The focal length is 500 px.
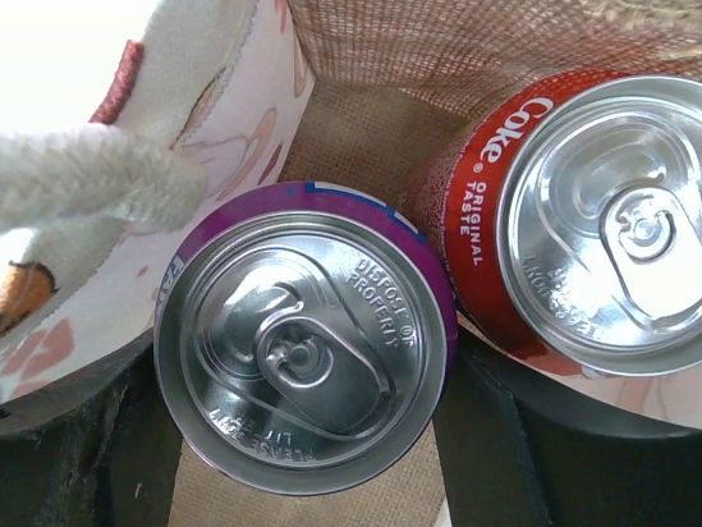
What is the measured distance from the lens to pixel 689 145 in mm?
85

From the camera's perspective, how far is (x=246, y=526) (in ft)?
0.695

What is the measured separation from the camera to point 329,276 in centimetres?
9.4

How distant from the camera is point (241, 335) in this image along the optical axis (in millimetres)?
95

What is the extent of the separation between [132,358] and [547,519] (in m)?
0.078

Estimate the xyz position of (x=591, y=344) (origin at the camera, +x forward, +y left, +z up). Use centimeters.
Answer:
(9.3, -4.4, -1.5)

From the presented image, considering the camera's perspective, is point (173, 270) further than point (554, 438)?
Yes

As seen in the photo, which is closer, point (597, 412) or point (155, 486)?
point (597, 412)

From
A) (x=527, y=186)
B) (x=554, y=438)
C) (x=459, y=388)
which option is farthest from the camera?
(x=459, y=388)

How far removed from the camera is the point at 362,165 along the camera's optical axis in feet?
0.627

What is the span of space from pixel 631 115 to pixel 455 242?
0.037m

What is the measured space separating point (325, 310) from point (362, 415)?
0.85 inches

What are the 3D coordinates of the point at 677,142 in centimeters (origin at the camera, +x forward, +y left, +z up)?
(8.6, -5.5, 2.0)

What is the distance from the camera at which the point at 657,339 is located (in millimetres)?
93

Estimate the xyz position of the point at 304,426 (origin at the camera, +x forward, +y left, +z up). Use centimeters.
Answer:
(9.7, 0.9, -3.1)

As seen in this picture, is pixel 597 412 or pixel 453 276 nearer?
pixel 597 412

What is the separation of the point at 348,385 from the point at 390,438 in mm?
14

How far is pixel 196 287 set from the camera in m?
0.094

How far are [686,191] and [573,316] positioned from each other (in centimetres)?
2.8

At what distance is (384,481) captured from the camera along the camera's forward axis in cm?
21.2

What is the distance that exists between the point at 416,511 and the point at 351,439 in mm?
137

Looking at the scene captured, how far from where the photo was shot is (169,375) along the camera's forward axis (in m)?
0.096

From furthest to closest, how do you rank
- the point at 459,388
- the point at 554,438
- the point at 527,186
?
the point at 459,388
the point at 527,186
the point at 554,438
